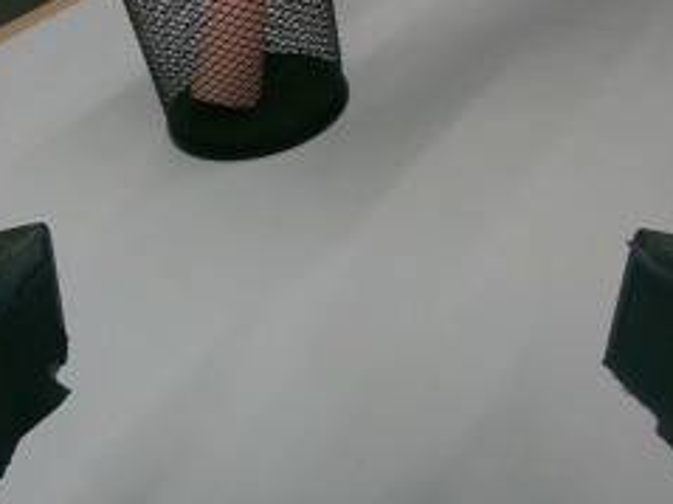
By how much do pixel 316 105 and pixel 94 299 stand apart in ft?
0.398

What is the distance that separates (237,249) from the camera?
21.1cm

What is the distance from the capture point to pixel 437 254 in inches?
7.74

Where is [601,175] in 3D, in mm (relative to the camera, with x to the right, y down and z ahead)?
(89, -26, 215)

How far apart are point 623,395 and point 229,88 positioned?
7.10 inches

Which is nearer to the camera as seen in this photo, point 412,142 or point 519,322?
point 519,322

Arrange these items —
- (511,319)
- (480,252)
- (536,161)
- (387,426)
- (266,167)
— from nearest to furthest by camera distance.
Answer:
(387,426) < (511,319) < (480,252) < (536,161) < (266,167)

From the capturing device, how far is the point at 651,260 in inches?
3.27

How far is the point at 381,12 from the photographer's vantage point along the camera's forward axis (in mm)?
339

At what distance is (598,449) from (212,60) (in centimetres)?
18.7

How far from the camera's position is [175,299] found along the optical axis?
0.197 metres

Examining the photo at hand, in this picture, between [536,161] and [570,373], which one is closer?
[570,373]

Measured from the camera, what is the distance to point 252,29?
0.234m

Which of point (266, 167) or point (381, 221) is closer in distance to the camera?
point (381, 221)

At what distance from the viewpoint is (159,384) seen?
0.171m

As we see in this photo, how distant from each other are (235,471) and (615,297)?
4.47 inches

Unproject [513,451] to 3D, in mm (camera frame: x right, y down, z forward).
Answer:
(41, 47, 144)

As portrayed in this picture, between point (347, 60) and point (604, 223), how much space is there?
6.21 inches

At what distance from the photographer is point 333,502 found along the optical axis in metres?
0.139

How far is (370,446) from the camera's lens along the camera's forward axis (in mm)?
149

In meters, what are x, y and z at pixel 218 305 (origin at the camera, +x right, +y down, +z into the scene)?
(-0.038, 0.017, 0.192)

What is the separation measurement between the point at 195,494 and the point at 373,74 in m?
0.209

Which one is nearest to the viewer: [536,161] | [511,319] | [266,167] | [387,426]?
[387,426]
